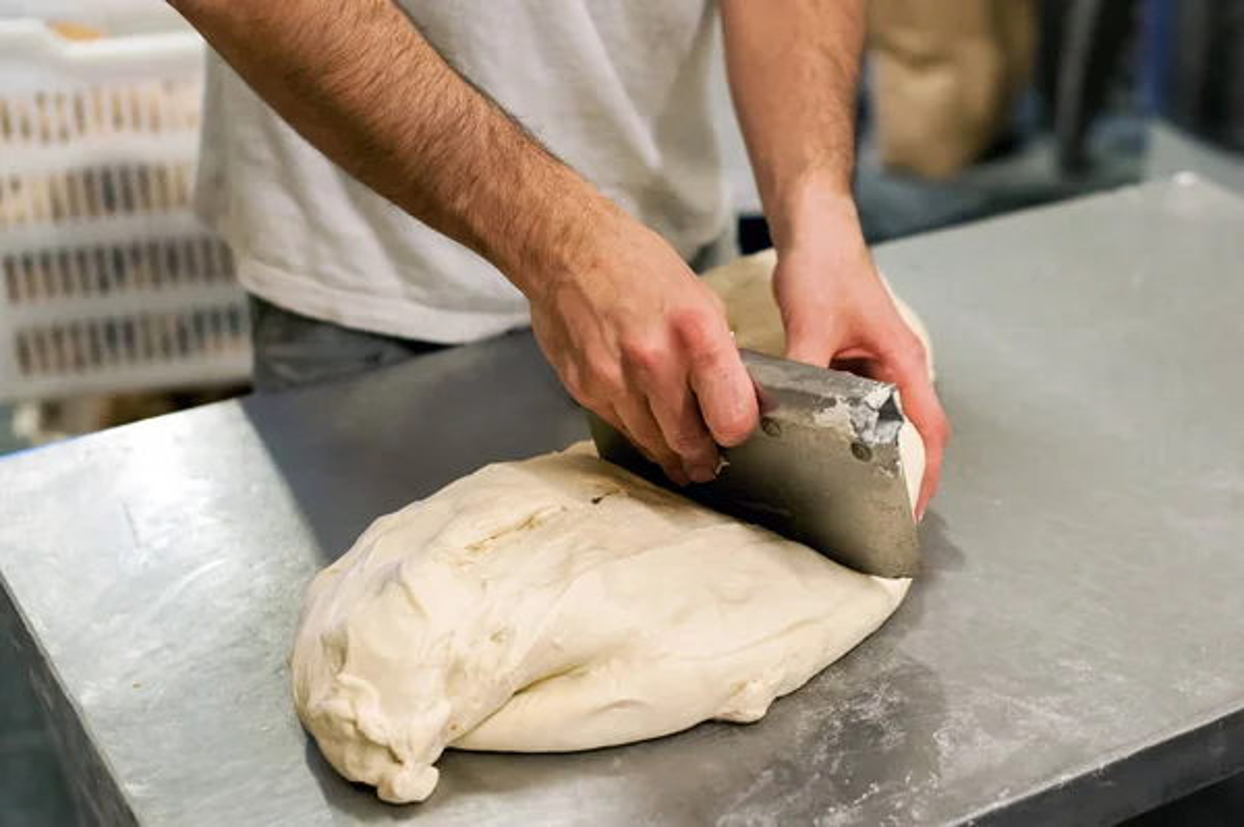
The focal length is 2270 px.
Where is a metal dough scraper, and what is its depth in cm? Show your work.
Position in the image: (807, 467)
Opposite edges: (591, 413), (907, 500)
Apparent span = √((907 - 591)² + (500 - 413)²) = 328 px
Real span ≈ 19.7 cm
Distance = focal length · real span / apparent span = 2270 · 19.7 / 328 = 136.3 cm
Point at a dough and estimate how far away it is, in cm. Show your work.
Position in the image: (564, 620)
Opposite edges: (291, 664), (907, 583)
Apparent span = √((907 - 291)² + (664 - 583)²) = 621 px
Real span ≈ 36.7 cm
Distance = focal length · real span / apparent span = 2270 · 36.7 / 621 = 134.2 cm
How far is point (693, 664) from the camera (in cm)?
133.0
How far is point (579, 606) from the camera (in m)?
1.337
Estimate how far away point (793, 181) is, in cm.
161.8
